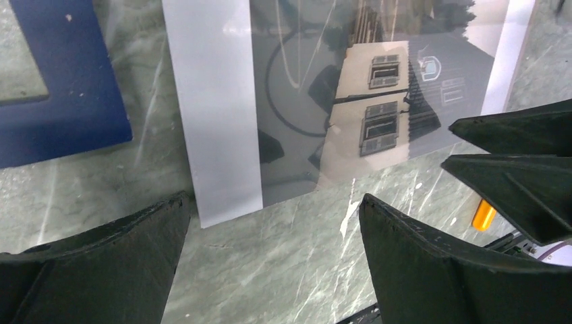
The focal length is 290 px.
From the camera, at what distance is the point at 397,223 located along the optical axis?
0.330 ft

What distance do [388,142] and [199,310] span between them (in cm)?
17.5

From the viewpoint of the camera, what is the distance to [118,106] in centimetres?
10.4

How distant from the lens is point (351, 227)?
23.5 centimetres

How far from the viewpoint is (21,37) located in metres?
0.099

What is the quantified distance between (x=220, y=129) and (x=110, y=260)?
0.259 feet

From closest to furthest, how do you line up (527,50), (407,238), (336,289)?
(407,238) < (336,289) < (527,50)

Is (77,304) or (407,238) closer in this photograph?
(77,304)

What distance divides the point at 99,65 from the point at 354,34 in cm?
12.9

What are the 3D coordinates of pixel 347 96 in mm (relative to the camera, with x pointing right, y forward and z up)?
(38, 180, 41)

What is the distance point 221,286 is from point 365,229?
0.105 m

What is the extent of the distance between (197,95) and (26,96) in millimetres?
62

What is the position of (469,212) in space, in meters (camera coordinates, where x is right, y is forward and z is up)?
(0.221, 0.346, -0.059)

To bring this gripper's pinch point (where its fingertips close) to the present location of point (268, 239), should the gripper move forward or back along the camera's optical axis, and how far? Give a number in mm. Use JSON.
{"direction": "forward", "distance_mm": 44}

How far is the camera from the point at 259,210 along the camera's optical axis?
0.592 feet

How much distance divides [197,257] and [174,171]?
57 mm

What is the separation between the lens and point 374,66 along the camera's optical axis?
18.3 cm

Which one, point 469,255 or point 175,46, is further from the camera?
point 175,46

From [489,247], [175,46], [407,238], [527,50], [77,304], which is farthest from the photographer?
[489,247]

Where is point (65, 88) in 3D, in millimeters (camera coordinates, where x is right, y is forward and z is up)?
(-73, 95, 25)

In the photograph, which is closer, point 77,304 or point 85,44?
point 77,304

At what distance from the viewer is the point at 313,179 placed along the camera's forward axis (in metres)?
0.184

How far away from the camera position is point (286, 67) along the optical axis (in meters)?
0.152

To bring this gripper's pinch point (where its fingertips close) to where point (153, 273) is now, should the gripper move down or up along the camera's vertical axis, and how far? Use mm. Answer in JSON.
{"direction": "down", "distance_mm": 24}

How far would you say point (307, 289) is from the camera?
236 millimetres

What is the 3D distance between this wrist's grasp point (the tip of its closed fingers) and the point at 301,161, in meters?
0.038

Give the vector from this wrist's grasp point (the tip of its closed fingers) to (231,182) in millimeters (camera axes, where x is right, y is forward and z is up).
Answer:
(-23, 7, 7)
